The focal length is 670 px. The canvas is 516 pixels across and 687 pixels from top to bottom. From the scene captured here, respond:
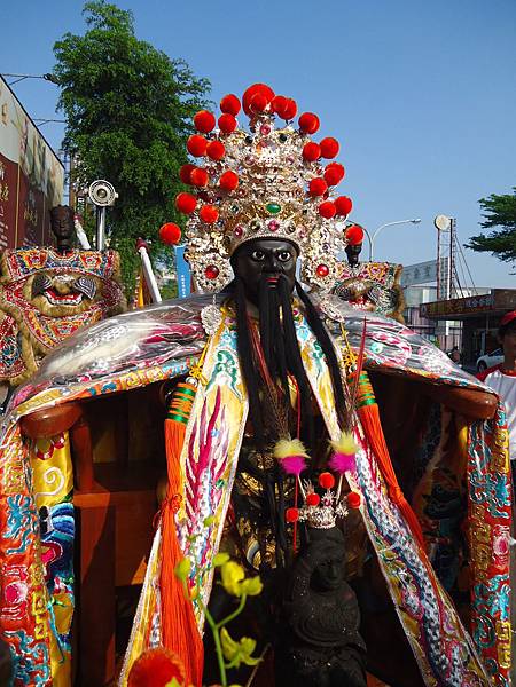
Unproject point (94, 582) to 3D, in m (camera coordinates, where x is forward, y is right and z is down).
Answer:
(2.92, -0.71, 1.04)

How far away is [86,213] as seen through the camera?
729 inches

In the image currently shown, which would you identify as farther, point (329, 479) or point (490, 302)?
point (490, 302)

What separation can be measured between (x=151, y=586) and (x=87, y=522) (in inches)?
23.5

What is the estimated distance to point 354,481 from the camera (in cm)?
276

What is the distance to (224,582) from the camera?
1.09m

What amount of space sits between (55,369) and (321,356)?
3.70 ft

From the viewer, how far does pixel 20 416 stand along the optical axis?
8.02 feet

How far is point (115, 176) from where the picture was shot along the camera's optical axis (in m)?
16.8

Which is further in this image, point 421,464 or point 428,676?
point 421,464

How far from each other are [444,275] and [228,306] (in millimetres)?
36056

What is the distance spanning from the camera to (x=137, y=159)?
648 inches

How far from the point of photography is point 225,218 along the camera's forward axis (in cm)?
303

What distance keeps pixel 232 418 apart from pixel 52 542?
2.94 ft

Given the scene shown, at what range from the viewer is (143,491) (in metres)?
2.96

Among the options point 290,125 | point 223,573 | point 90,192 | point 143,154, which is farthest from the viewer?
point 143,154

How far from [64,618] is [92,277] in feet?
12.1

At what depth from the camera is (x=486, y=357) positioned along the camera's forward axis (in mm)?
18906

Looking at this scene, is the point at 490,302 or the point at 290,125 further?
the point at 490,302

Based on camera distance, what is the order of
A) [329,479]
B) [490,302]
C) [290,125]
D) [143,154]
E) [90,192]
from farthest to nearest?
[490,302], [143,154], [90,192], [290,125], [329,479]

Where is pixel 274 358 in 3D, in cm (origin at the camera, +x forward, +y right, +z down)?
(288, 7, 7)

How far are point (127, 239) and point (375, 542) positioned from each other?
1460cm

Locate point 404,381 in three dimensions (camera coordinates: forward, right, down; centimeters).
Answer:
(330, 72, 19)
